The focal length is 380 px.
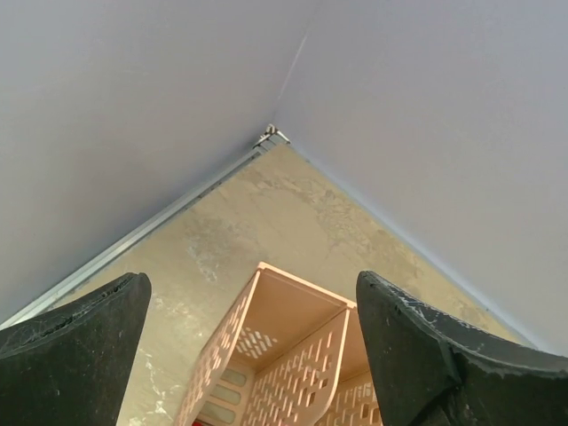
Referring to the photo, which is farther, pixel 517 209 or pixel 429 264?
pixel 429 264

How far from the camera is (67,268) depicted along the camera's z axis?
1.692ft

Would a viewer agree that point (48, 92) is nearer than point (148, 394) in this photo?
Yes

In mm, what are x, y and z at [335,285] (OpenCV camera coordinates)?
(87, 123, 650)

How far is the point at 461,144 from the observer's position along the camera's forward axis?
61.6cm

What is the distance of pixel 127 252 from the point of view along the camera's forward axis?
1.852 ft

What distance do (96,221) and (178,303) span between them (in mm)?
161

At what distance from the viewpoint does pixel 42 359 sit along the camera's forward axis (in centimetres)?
7.6

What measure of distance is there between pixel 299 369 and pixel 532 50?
0.49 meters

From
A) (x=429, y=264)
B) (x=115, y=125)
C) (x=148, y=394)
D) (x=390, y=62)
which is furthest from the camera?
(x=429, y=264)

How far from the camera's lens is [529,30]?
49.1cm

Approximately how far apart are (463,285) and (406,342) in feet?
2.38

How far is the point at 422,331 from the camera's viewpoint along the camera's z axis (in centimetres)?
8.8

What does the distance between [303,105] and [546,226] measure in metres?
0.46

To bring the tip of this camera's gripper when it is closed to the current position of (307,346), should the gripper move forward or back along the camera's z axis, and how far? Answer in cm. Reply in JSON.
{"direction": "forward", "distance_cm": 20.2}

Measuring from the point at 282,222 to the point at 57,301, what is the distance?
0.37m

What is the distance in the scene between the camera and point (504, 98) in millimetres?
549

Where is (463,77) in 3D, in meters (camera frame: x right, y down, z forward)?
(0.260, -0.196, 0.562)

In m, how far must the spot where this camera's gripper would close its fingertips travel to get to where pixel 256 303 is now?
0.21

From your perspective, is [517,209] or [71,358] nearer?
[71,358]

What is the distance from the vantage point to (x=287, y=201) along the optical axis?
0.72 metres

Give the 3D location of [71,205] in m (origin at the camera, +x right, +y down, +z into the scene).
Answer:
(-0.251, -0.009, 0.440)

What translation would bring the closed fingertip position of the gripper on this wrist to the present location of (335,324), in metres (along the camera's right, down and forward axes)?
(0.055, 0.065, 0.164)

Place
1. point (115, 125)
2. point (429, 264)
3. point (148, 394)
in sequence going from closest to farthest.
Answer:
1. point (115, 125)
2. point (148, 394)
3. point (429, 264)

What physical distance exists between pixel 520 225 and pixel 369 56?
36.9cm

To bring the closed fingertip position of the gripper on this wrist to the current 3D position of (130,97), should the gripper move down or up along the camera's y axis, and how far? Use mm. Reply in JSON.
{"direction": "up", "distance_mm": 148}

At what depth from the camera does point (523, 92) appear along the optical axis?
53.2 centimetres
